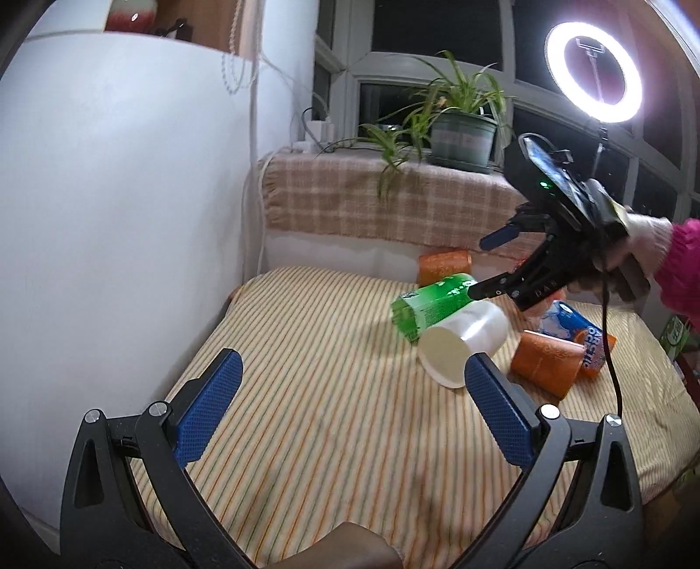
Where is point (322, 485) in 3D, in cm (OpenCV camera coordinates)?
(-2.3, 16.5, 16.6)

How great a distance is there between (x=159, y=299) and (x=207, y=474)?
0.215 meters

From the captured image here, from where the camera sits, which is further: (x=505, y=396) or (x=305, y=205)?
(x=305, y=205)

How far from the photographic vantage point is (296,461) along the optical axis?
18.4 centimetres

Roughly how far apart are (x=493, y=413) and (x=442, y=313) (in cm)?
24.7

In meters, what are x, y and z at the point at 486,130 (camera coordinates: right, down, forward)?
(0.262, -0.286, 0.420)

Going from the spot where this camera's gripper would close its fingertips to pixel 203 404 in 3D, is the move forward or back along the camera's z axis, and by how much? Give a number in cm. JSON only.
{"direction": "back", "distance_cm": 5.9}

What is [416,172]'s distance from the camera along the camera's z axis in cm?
39.5

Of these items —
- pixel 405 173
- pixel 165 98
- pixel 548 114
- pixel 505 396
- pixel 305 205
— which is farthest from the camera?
pixel 548 114

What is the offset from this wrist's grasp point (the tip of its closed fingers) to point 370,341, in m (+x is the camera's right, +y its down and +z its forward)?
(0.024, 0.044, 0.195)

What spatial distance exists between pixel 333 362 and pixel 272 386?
73 mm

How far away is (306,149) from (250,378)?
48.9 centimetres

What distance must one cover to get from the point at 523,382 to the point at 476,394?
0.242 m

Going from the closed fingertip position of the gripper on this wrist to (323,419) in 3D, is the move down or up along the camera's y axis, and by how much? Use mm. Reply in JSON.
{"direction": "down", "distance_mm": 97}

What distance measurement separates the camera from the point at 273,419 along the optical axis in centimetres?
22.0

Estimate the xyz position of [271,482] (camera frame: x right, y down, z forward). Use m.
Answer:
(-0.064, 0.165, 0.163)

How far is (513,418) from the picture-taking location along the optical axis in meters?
0.065

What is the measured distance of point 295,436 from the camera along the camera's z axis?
0.206 metres

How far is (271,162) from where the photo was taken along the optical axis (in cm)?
43.4

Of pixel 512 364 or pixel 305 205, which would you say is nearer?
pixel 512 364

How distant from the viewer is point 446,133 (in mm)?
444

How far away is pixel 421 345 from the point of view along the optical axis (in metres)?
0.279

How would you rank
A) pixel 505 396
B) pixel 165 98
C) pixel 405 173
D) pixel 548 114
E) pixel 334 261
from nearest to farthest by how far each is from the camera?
1. pixel 505 396
2. pixel 165 98
3. pixel 405 173
4. pixel 334 261
5. pixel 548 114

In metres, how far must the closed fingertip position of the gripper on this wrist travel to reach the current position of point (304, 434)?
0.138

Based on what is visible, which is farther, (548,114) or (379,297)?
(548,114)

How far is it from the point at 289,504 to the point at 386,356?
19.8cm

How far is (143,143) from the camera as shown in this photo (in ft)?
0.657
